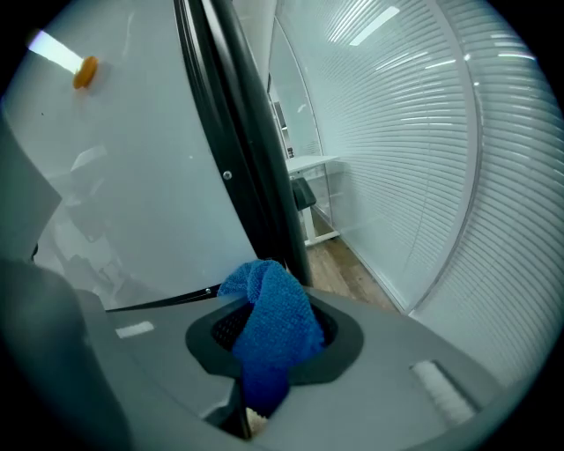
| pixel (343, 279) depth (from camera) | 0.855 m |
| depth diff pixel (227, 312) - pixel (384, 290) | -0.602 m |
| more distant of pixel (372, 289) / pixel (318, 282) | pixel (318, 282) |
